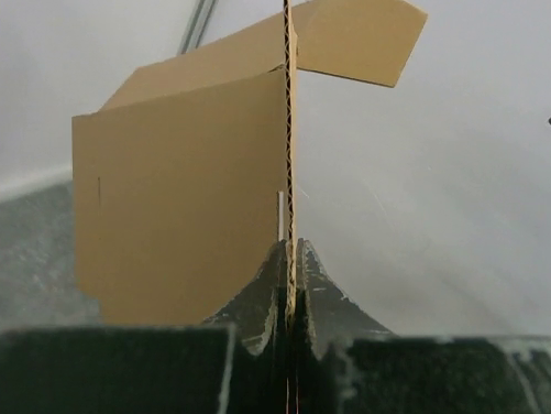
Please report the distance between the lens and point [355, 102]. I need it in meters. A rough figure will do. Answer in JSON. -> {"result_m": 0.75}
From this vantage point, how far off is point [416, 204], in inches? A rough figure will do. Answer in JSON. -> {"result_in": 30}
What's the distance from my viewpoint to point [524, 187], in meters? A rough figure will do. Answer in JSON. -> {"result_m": 0.65}
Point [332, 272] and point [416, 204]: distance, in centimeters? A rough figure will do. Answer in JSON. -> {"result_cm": 24}
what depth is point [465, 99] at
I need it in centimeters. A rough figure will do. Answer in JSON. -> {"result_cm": 66}
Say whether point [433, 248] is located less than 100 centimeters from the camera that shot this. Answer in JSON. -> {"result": true}
